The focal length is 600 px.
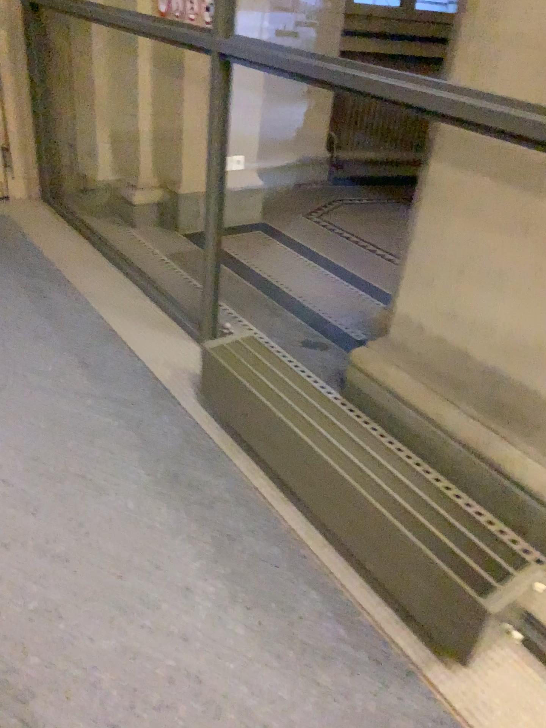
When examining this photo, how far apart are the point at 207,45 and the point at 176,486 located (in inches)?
57.1

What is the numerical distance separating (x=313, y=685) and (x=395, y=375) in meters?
1.11

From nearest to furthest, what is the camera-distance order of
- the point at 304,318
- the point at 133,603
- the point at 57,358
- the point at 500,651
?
the point at 500,651
the point at 133,603
the point at 57,358
the point at 304,318

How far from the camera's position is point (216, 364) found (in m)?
2.05

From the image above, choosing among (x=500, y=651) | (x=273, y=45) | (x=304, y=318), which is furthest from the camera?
(x=304, y=318)

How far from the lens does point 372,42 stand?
14.0 feet

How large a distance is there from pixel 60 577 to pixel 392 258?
2702mm

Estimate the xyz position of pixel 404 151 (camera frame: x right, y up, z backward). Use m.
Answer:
(1.08, 1.68, -4.94)

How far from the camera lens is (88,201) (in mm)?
3826

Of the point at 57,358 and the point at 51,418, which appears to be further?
the point at 57,358

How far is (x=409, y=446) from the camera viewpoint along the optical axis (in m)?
2.18

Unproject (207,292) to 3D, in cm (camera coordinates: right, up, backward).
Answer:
(-25, 25, -236)

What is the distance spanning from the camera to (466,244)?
1.86 m

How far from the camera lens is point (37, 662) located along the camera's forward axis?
4.40ft

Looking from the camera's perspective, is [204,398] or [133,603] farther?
[204,398]

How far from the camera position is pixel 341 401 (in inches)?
91.2

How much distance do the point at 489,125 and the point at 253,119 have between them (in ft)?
8.56

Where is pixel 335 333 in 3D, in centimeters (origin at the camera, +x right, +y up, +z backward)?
(29, 11, -279)

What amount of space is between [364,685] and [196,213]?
113 inches

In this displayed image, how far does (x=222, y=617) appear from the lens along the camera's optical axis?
148cm

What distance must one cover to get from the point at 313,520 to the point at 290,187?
3172 mm

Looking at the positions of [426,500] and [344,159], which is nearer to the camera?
[426,500]

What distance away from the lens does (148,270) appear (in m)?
3.16
